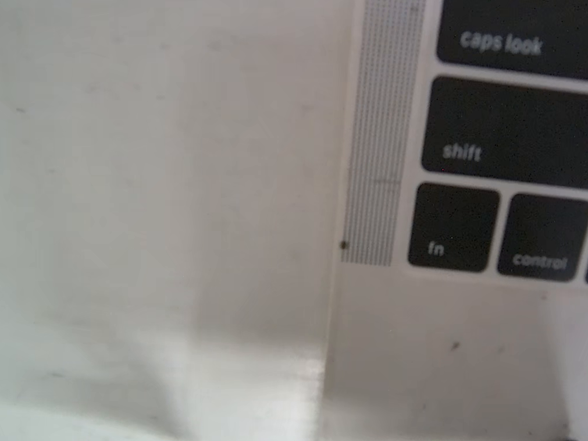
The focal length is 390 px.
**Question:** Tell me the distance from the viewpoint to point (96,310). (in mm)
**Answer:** 104

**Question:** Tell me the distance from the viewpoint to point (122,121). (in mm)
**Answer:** 91

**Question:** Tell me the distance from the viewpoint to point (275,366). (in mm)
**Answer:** 99

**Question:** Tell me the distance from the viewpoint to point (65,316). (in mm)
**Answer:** 106

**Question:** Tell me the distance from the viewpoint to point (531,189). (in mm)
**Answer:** 72

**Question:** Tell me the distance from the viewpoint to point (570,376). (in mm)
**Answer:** 79

